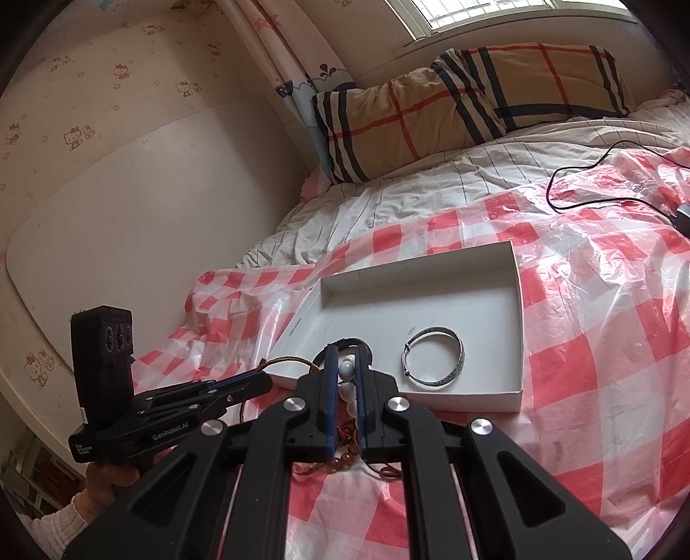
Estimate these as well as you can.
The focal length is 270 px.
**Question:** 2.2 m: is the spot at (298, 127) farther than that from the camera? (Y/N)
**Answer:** N

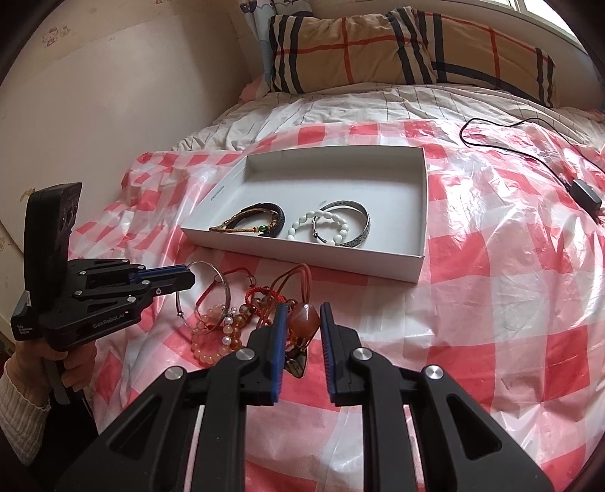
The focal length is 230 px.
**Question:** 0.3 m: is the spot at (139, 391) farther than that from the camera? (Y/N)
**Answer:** N

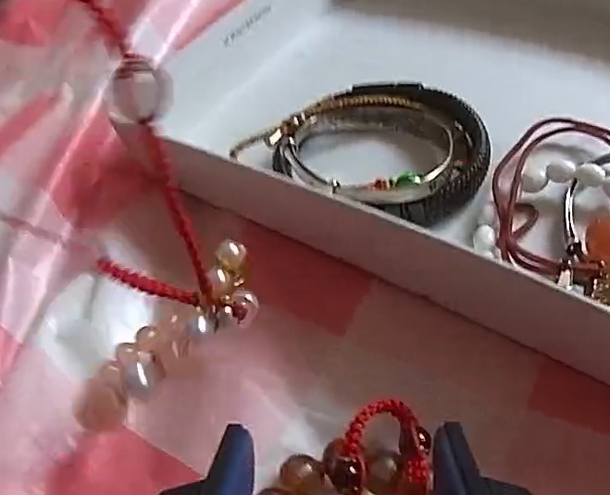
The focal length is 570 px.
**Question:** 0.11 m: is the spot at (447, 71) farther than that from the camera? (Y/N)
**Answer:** Y

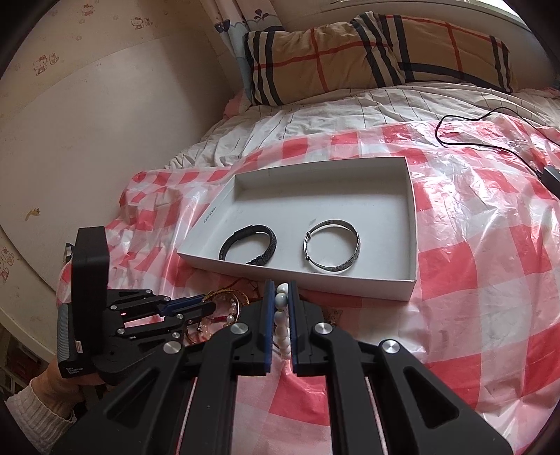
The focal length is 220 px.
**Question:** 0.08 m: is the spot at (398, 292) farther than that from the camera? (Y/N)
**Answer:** Y

